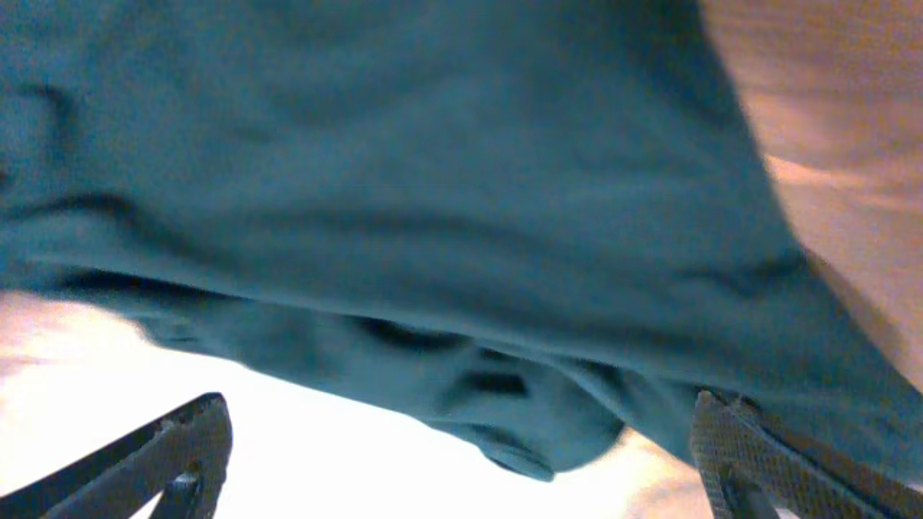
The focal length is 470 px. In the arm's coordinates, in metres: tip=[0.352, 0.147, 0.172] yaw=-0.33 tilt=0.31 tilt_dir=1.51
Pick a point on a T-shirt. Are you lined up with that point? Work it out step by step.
T-shirt: pixel (414, 202)
Going straight down, the gripper lands at: (485, 277)
Gap right in the picture ≈ -0.041 m
Gap up in the picture ≈ 0.043 m
Picture right, in the arm's axes = (cos(yaw), sin(yaw)) = (cos(-0.33), sin(-0.33)) = (0.946, -0.324)
Picture up, in the arm's axes = (-sin(yaw), cos(yaw)) = (0.324, 0.946)
Move = gap right × picture right + gap up × picture up = -0.041 × (0.946, -0.324) + 0.043 × (0.324, 0.946) = (-0.025, 0.054) m
Target = tip + move = (0.352, 0.147) + (-0.025, 0.054) = (0.327, 0.201) m
Length of the move = √((-0.025)² + 0.054²) = 0.060 m
Lined up (within 0.02 m)? 0.060 ≥ 0.02, so no
